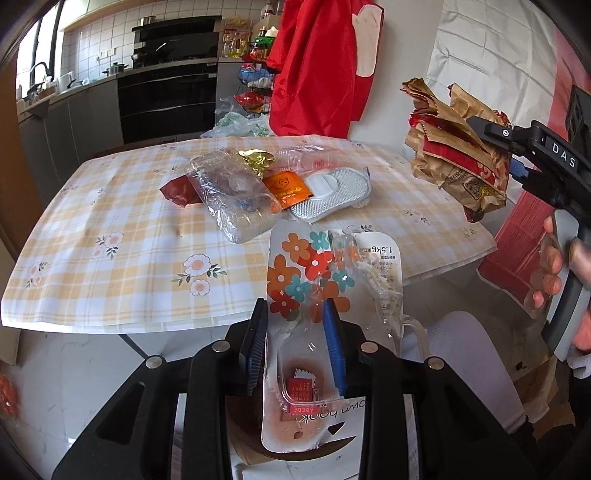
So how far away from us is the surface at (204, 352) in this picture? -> approximately 7.4 centimetres
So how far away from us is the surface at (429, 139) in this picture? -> approximately 10.5 centimetres
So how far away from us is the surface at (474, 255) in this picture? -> approximately 41.2 centimetres
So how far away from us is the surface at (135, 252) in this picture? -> approximately 28.1 centimetres
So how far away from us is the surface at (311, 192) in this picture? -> approximately 38.9 centimetres
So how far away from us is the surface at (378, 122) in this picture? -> approximately 74.2 centimetres
